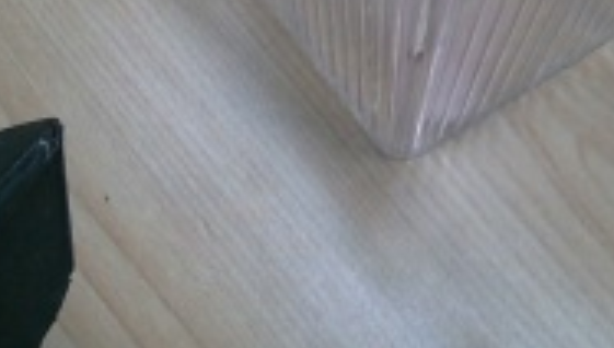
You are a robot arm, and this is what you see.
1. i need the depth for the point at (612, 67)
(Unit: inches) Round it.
From the viewpoint of this photo, the point at (612, 67) is 7 in away.
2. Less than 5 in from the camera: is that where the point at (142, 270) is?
no
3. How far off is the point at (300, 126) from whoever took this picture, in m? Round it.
In camera coordinates, the point at (300, 126) has a depth of 0.19 m.
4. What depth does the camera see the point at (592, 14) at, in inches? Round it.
Looking through the camera, the point at (592, 14) is about 6 in away.
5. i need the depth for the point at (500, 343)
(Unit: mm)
The camera sees the point at (500, 343) at a depth of 162 mm.
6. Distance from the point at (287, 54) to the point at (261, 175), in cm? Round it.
distance from the point at (261, 175) to the point at (287, 54) is roughly 4 cm
